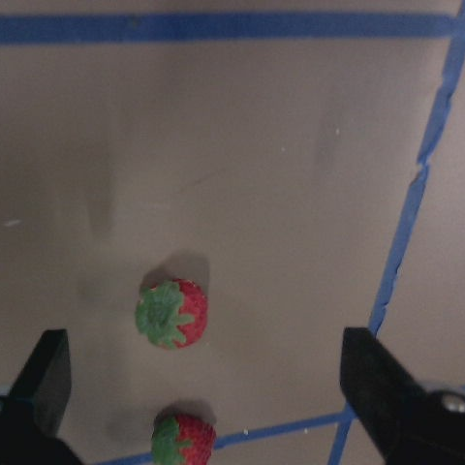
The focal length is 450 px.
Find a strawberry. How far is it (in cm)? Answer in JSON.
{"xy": [170, 312], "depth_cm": 18.4}
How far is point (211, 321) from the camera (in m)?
0.23
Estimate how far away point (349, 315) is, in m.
0.25
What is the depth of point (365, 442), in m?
0.32
